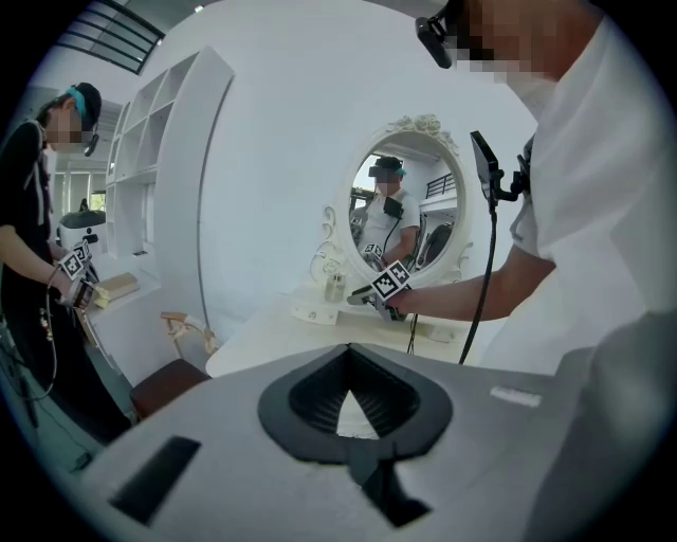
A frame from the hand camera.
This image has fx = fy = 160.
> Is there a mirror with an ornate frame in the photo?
Yes, there is.
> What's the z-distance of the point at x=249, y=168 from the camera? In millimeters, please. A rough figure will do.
624
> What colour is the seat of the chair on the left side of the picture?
Dark brown.
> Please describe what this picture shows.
A wide-angle view shows a person in a white top reaching towards a pale dressing table, while another person in dark clothing stands on the left beside white shelving, both wearing head-mounted equipment.
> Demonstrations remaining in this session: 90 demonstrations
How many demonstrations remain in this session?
90 demonstrations.
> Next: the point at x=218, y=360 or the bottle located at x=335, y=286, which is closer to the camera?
point at x=218, y=360
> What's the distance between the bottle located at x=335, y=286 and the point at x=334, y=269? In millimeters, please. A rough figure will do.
74
